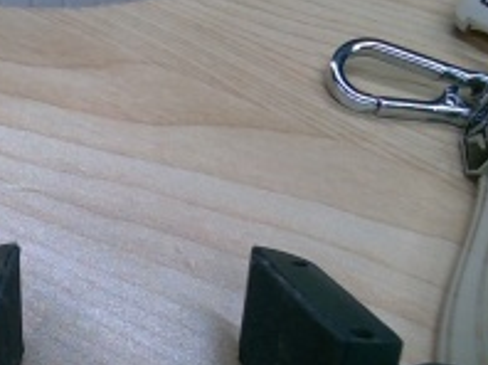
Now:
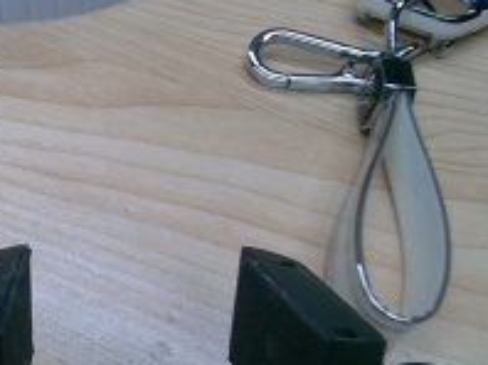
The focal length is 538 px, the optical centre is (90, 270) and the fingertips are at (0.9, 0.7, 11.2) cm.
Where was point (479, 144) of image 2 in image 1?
out of view
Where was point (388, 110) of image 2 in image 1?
out of view
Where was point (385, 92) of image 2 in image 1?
out of view
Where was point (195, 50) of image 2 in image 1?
[263, 57]
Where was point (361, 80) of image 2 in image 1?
[465, 109]
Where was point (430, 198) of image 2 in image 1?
out of view
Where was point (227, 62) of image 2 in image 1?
[302, 76]
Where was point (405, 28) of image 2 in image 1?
out of view
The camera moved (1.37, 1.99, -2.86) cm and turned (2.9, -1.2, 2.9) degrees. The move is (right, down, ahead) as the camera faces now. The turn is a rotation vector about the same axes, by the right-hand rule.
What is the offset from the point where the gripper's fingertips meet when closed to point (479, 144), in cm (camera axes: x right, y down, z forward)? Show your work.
Same point in image 1: out of view, so can't triangulate
Depth ~ 15.6 cm
Right of the camera = (x - centre x) * depth / focal length = (479 - 90) * 15.6 / 538 = 11.3 cm
Down from the camera = (y - centre y) * depth / focal length = (144 - 270) * 15.6 / 538 = -3.7 cm
From the fingertips = (right, down, depth) - fingertips = (11.3, -3.7, 15.6) - (0.9, 0.7, 11.2) = (10.4, -4.4, 4.4) cm
Between the fingers? no
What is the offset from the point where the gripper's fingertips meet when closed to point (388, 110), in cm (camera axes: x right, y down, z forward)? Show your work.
Same point in image 1: out of view, so can't triangulate
Depth ~ 14.4 cm
Right of the camera = (x - centre x) * depth / focal length = (388 - 90) * 14.4 / 538 = 8.0 cm
Down from the camera = (y - centre y) * depth / focal length = (110 - 270) * 14.4 / 538 = -4.3 cm
From the fingertips = (right, down, depth) - fingertips = (8.0, -4.3, 14.4) - (0.9, 0.7, 11.2) = (7.1, -5.0, 3.2) cm
Between the fingers? no
